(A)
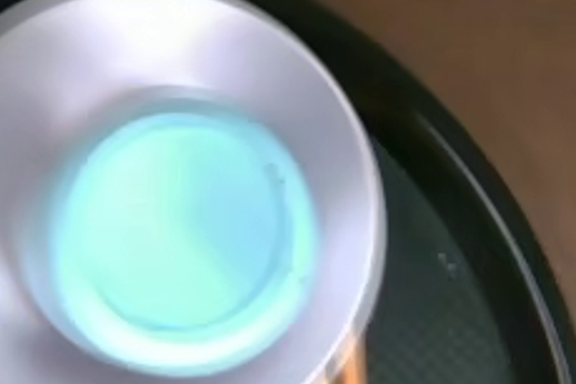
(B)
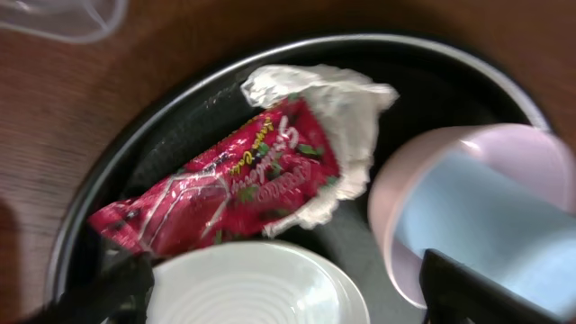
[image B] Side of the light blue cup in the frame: right.
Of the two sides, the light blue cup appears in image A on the left.
